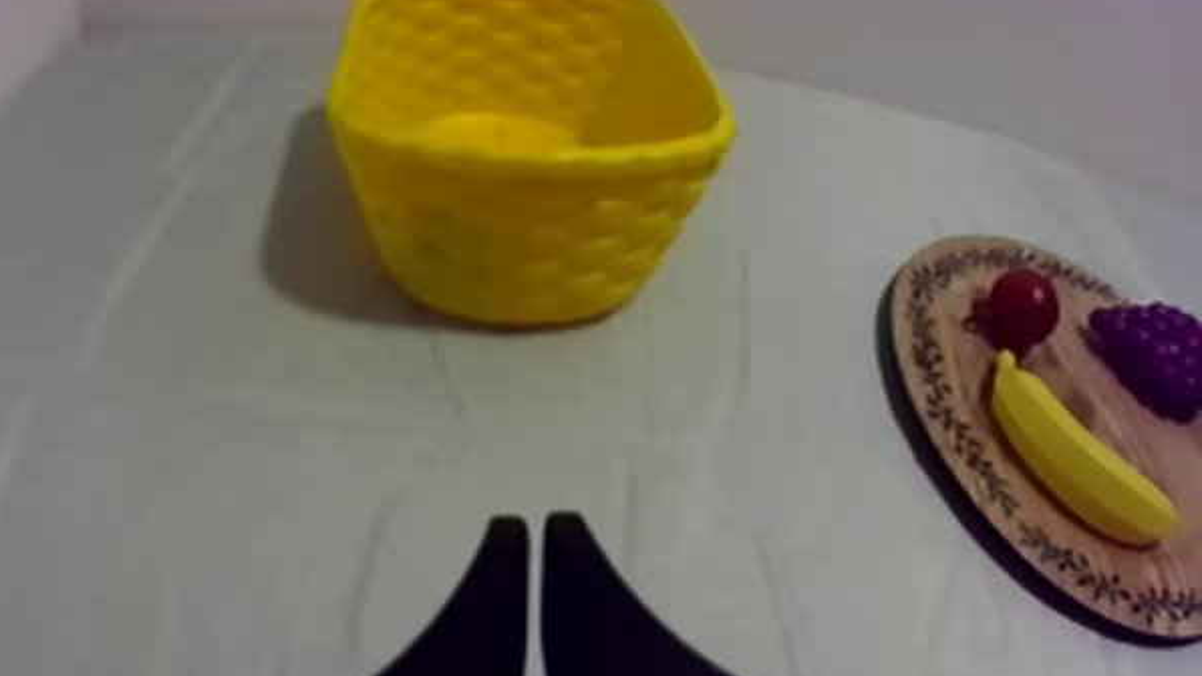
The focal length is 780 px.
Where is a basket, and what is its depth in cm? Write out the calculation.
Position in the image: (526, 212)
Edges: (341, 159), (723, 159)
Apparent size = 723 − 341 = 382 px
Physical size ≈ 17.2 cm
Distance from the camera = focal length × physical size ÷ apparent size = 780 × 17.2 ÷ 382 = 35.1 cm
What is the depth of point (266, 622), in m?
0.28
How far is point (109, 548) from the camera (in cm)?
28.8
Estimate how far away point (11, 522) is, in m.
0.29
